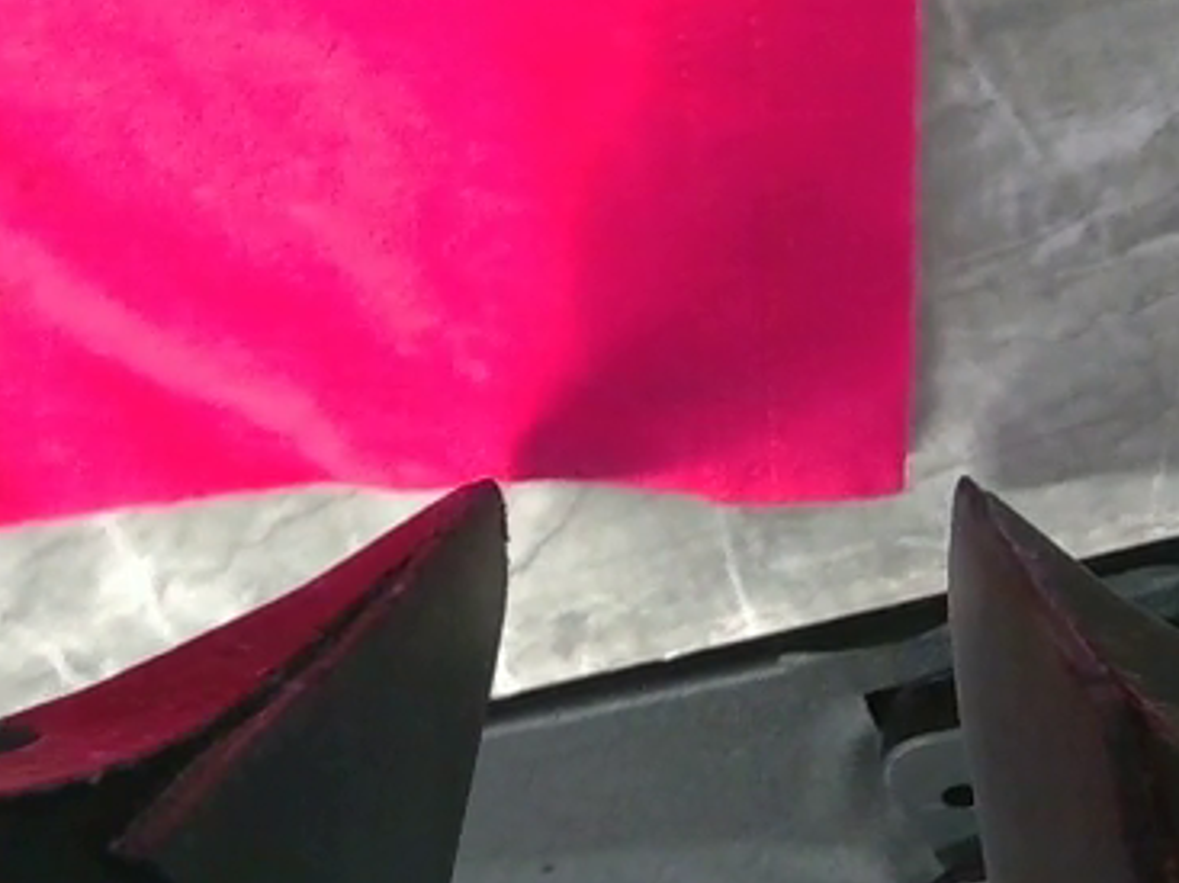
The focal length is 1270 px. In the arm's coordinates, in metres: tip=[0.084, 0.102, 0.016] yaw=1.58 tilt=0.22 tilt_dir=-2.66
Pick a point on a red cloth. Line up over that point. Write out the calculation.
Red cloth: at (303, 43)
Where the gripper would land: (730, 476)
Offset right in the image ≈ -0.040 m
Offset up in the image ≈ 0.055 m
Image right, in the arm's axes = (cos(yaw), sin(yaw)) = (cos(1.58), sin(1.58)) = (-0.009, 1.000)
Image up, in the arm's axes = (-sin(yaw), cos(yaw)) = (-1.000, -0.009)
Move = offset right * image right + offset up * image up = -0.040 * (-0.009, 1.000) + 0.055 * (-1.000, -0.009) = (-0.055, -0.040) m
Target = tip + move = (0.084, 0.102) + (-0.055, -0.040) = (0.029, 0.062) m
Length of the move = sqrt((-0.055)^2 + (-0.040)^2) = 0.068 m
Lined up before the move (within 0.02 m)? 0.068 >= 0.02, so no
